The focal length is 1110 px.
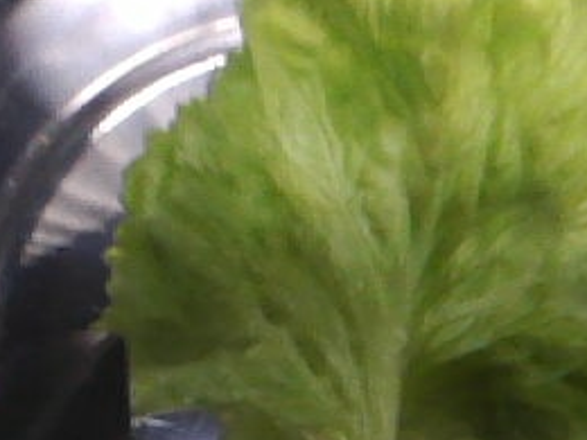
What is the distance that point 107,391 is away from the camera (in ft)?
0.366

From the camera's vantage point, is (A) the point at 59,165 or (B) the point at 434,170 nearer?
(B) the point at 434,170

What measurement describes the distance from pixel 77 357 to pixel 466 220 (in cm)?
11.1

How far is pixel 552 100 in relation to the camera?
0.214 meters

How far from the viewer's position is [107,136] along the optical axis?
0.244m

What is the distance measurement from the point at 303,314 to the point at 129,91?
0.222 feet

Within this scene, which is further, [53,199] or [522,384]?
[53,199]

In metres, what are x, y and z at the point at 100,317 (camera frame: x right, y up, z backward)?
(-0.040, -0.020, -0.241)

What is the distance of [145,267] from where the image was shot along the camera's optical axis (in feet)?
0.713

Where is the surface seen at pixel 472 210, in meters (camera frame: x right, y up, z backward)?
(0.034, 0.002, -0.209)

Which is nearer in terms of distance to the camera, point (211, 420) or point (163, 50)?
point (211, 420)

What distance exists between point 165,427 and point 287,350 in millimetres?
35

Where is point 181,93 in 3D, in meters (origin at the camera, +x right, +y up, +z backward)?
(-0.024, 0.027, -0.243)

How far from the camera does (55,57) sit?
237 mm

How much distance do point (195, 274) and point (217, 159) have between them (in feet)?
0.072

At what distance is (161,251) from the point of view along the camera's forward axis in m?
0.217

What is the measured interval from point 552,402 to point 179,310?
0.234 feet

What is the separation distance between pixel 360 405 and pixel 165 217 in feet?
0.169

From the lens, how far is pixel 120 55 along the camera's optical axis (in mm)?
239

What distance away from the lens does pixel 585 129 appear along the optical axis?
21.1 cm

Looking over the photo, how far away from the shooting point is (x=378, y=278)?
204 mm
